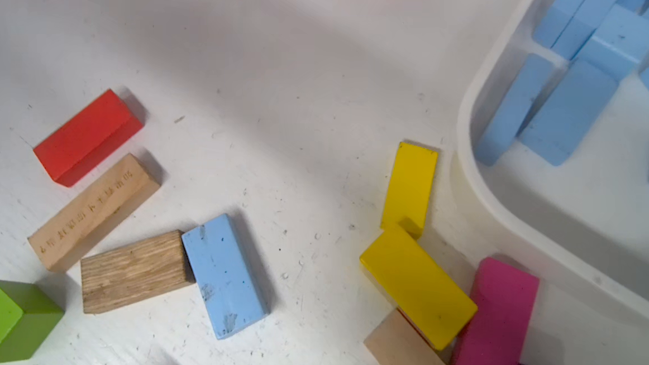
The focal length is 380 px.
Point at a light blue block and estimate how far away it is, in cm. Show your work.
Position in the image: (561, 124)
Opposite edges: (538, 154), (600, 70)
Span in the image = sqrt((600 - 538)**2 + (154 - 70)**2) = 104 px
True span ~ 6.4 cm
Distance = focal length * true span / span in the image = 380 * 6.4 / 104 = 23.4 cm
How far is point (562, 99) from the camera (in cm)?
22.9
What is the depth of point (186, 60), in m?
0.274
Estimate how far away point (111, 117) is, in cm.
24.6
